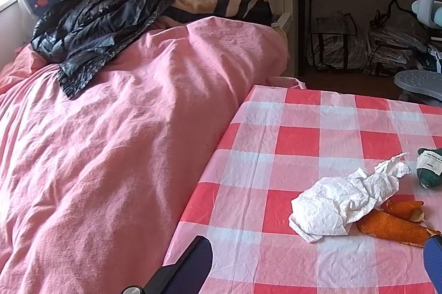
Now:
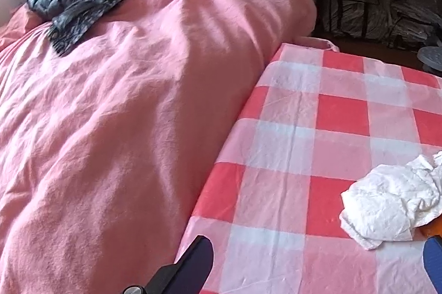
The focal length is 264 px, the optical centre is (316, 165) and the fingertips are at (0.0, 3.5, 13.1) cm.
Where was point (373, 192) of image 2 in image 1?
[313, 197]
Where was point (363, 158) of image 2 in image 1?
[311, 174]
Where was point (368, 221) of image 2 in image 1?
[308, 220]
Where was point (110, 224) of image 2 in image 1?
[119, 225]
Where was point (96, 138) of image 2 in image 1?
[109, 165]
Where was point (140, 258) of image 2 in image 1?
[140, 251]
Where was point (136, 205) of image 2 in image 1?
[139, 213]
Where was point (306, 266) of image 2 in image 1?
[261, 255]
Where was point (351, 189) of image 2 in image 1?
[298, 197]
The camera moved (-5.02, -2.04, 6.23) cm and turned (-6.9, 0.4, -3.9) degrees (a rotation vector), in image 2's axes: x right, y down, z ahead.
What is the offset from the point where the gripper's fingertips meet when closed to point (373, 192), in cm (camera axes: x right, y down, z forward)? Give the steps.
Same point in image 1: (313, 197)
Lens distortion: small
Corrected for the turn = (313, 197) rotated by (6.9, -0.4, 3.9) degrees = (310, 165)
Parallax in x = 310 - 373 = -63 px
Pixels from centre = 310 - 316 = -6 px
Depth = (focal length * move right - pixels from centre * move ahead) / parallax = (264 * (-5.02) - (-6) * 6.23) / (-63) = (-1325.28 - (-37.38)) / (-63) = -1287.9 / (-63) = 20.4 cm
Right of the camera = (x - centre x) * depth / focal length = (373 - 316) * 20.4 / 264 = 4.4 cm
Down from the camera = (y - centre y) * depth / focal length = (192 - 165) * 20.4 / 264 = 2.1 cm
From the fingertips = (right, down, depth) - fingertips = (4.4, 2.1, 20.4) - (0.0, 3.5, 13.1) = (4.4, -1.4, 7.3) cm
Between the fingers? no
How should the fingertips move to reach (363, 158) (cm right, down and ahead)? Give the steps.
Same point in image 1: (311, 174)
Lens distortion: small
Corrected for the turn = (311, 174) rotated by (6.9, -0.4, 3.9) degrees = (310, 142)
Parallax in x = 310 - 363 = -53 px
Pixels from centre = 310 - 316 = -6 px
Depth = (focal length * move right - pixels from centre * move ahead) / parallax = (264 * (-5.02) - (-6) * 6.23) / (-53) = (-1325.28 - (-37.38)) / (-53) = -1287.9 / (-53) = 24.3 cm
Right of the camera = (x - centre x) * depth / focal length = (363 - 316) * 24.3 / 264 = 4.3 cm
Down from the camera = (y - centre y) * depth / focal length = (158 - 165) * 24.3 / 264 = -0.6 cm
From the fingertips = (right, down, depth) - fingertips = (4.3, -0.6, 24.3) - (0.0, 3.5, 13.1) = (4.3, -4.1, 11.2) cm
Between the fingers? no
